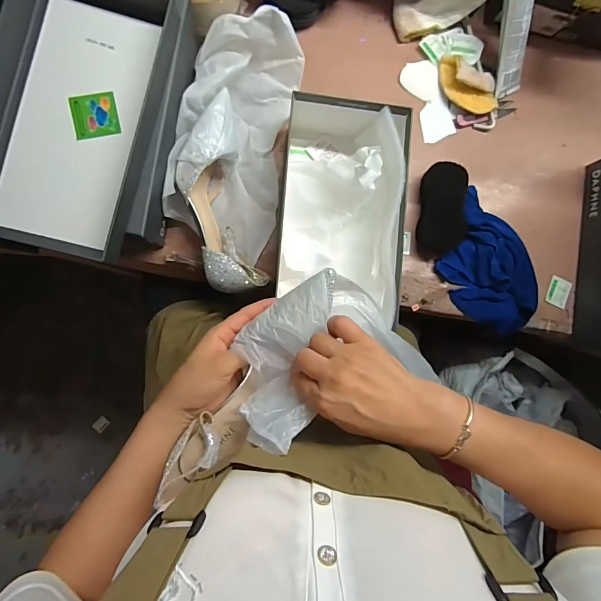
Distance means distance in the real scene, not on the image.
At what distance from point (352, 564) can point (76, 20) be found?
597mm

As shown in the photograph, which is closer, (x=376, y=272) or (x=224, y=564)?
(x=224, y=564)

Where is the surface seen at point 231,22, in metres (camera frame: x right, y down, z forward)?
(-0.085, -0.346, 0.459)

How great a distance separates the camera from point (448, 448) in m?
0.293

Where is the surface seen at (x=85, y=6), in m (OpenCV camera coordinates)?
(-0.250, -0.342, 0.429)

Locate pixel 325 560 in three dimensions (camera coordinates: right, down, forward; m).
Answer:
(0.015, 0.156, 0.221)

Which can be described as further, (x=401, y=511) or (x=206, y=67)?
(x=206, y=67)

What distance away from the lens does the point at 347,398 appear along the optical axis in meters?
0.302

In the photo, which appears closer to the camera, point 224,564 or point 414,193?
point 224,564

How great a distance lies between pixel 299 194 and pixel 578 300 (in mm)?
464

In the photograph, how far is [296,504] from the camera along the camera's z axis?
255 millimetres

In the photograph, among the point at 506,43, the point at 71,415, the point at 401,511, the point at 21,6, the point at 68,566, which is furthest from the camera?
the point at 71,415

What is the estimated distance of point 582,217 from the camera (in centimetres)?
58.5

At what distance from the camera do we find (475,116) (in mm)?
568

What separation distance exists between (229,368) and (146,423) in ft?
0.309

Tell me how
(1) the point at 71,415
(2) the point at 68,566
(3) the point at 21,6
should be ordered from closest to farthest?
(2) the point at 68,566 < (3) the point at 21,6 < (1) the point at 71,415

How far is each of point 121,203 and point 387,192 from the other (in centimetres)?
33.6

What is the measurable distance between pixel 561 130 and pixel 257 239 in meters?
0.519

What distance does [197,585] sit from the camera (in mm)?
205

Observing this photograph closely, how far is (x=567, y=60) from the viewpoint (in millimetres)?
581

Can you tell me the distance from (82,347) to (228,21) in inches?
44.04

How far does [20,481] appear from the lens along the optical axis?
3.645 feet

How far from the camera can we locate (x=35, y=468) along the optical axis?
3.707 ft
